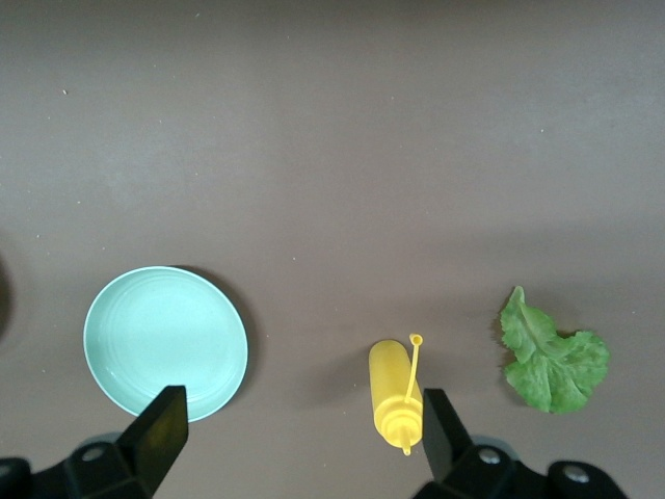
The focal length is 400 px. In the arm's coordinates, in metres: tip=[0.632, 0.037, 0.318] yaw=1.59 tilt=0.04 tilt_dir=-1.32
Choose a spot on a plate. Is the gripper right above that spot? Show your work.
Plate: pixel (162, 327)
Where the gripper would land: (334, 267)
Gap right in the image ≈ -0.211 m
Gap up in the image ≈ -0.073 m
Image right, in the arm's axes = (cos(yaw), sin(yaw)) = (cos(1.59), sin(1.59)) = (-0.019, 1.000)
Image up, in the arm's axes = (-sin(yaw), cos(yaw)) = (-1.000, -0.019)
Move = gap right × image right + gap up × image up = -0.211 × (-0.019, 1.000) + (-0.073) × (-1.000, -0.019) = (0.077, -0.210) m
Target = tip + move = (0.632, 0.037) + (0.077, -0.210) = (0.709, -0.173) m
Length of the move = √(0.077² + (-0.210)²) = 0.224 m
Lined up (within 0.02 m)? 0.224 ≥ 0.02, so no
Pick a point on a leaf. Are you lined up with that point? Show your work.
Leaf: pixel (555, 373)
Where the gripper would land: (334, 267)
Gap right in the image ≈ 0.263 m
Gap up in the image ≈ -0.128 m
Image right, in the arm's axes = (cos(yaw), sin(yaw)) = (cos(1.59), sin(1.59)) = (-0.019, 1.000)
Image up, in the arm's axes = (-sin(yaw), cos(yaw)) = (-1.000, -0.019)
Move = gap right × image right + gap up × image up = 0.263 × (-0.019, 1.000) + (-0.128) × (-1.000, -0.019) = (0.123, 0.265) m
Target = tip + move = (0.632, 0.037) + (0.123, 0.265) = (0.755, 0.302) m
Length of the move = √(0.123² + 0.265²) = 0.292 m
Lined up (within 0.02 m)? 0.292 ≥ 0.02, so no
